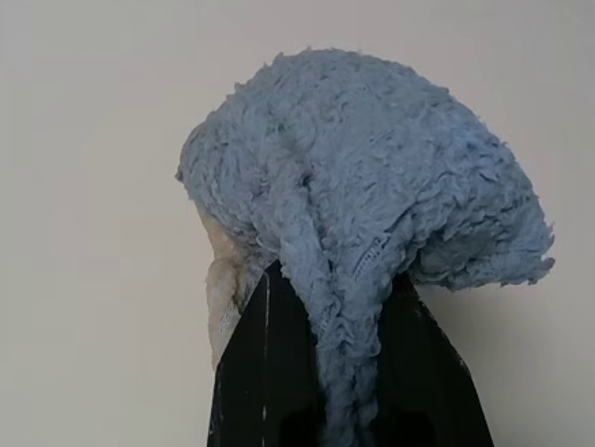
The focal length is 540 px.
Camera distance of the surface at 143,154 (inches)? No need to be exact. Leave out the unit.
11
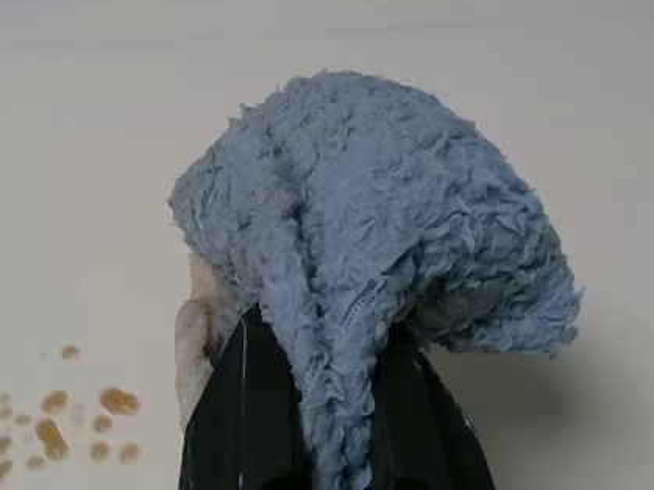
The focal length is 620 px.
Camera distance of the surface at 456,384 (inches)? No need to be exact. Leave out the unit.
7
